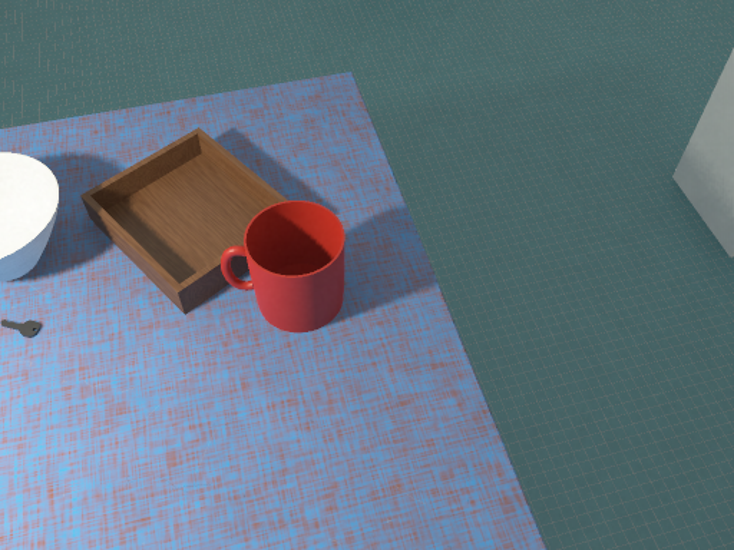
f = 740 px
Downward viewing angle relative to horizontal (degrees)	53 deg
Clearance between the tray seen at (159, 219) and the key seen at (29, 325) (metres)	0.12 metres
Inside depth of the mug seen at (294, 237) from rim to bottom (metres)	0.10 metres
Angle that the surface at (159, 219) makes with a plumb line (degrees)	90 deg
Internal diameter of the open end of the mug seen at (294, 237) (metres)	0.09 metres
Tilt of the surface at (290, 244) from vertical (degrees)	2 deg
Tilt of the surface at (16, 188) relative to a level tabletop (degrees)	61 deg
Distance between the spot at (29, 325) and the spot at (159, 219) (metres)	0.18 metres
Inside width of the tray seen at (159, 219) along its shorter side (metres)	0.15 metres
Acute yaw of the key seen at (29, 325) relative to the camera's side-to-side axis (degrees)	15 deg
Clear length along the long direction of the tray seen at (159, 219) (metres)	0.17 metres
